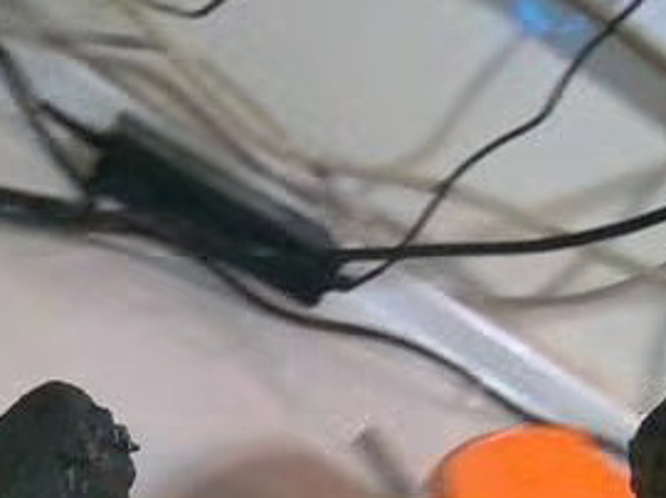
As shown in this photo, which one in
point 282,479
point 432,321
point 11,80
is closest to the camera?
point 282,479

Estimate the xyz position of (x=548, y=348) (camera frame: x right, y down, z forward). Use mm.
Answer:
(130, 61, 600)

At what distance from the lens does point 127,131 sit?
0.49 metres

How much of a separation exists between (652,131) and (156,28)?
27.3cm

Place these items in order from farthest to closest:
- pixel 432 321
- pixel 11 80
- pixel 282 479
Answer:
pixel 432 321 → pixel 11 80 → pixel 282 479

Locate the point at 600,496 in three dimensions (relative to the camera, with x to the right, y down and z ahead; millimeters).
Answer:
(80, 75, 294)

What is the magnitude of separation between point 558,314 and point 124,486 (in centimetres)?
51.9

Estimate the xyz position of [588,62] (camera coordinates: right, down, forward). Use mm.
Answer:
(135, -97, 549)

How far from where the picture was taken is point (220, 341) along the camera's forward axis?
1.315 ft

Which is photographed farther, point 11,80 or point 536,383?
point 536,383

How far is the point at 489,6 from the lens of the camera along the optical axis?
0.54 metres

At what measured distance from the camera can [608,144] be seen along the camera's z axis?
0.56m

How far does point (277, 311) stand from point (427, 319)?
126 mm

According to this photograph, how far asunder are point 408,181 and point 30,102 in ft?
0.66

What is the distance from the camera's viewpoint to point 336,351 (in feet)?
1.61

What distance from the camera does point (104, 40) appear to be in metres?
0.53

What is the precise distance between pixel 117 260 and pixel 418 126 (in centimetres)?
20.4

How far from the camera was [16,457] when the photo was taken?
0.08 meters

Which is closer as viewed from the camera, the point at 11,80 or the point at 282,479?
the point at 282,479

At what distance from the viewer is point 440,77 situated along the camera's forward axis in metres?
0.55

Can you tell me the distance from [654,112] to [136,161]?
0.920 feet

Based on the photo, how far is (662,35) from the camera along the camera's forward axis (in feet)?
1.71

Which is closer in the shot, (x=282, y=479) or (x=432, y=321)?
(x=282, y=479)
